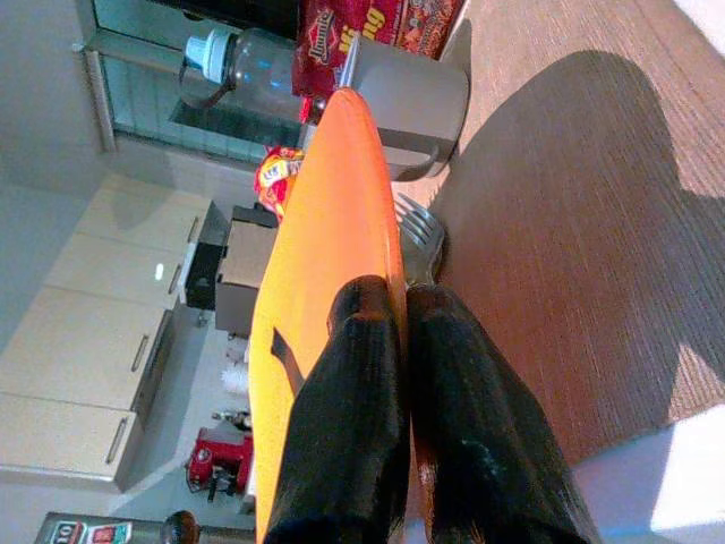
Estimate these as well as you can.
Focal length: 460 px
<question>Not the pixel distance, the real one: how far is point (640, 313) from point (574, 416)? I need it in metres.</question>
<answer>0.037m.</answer>
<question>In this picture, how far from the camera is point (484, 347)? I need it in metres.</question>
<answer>0.069m.</answer>
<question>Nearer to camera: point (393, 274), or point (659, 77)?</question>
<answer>Point (393, 274).</answer>
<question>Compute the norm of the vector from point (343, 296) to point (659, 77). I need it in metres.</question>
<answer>0.112m.</answer>
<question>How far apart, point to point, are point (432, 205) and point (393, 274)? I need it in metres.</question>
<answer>0.235m.</answer>
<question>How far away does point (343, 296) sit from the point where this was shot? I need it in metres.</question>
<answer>0.083m.</answer>
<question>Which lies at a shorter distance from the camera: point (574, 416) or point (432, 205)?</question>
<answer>Point (574, 416).</answer>
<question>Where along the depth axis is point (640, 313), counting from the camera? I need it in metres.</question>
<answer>0.117m.</answer>
